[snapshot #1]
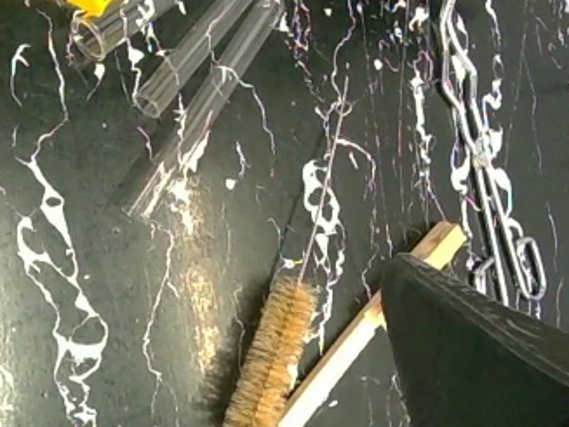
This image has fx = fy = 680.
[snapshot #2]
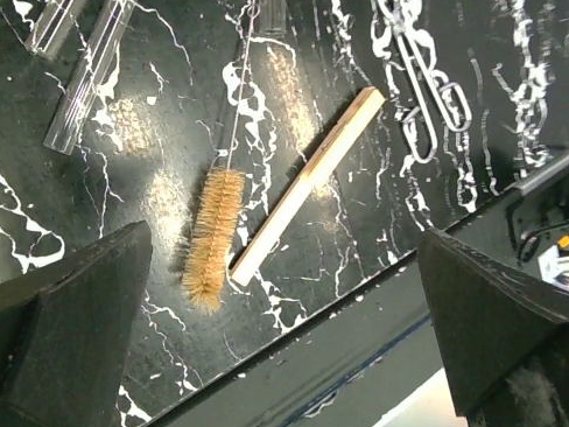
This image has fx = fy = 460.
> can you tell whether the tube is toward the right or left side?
left
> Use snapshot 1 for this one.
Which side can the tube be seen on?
left
